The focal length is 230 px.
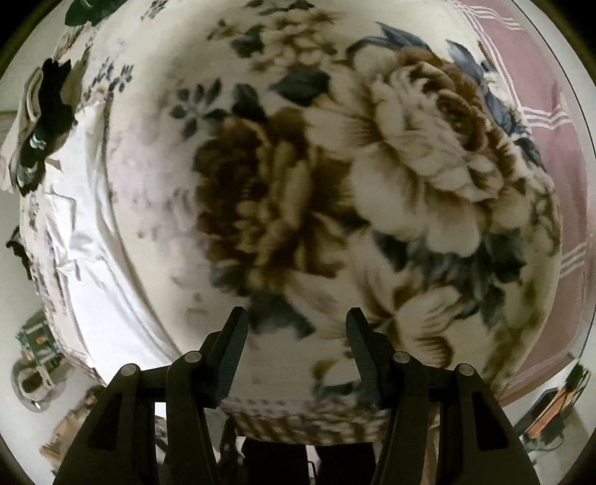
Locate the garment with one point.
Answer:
(86, 239)

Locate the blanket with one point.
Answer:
(335, 179)

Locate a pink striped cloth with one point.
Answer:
[540,112]

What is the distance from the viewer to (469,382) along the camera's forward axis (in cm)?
5.3

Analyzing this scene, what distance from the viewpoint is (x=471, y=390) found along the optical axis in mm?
49

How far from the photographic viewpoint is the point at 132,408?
42mm
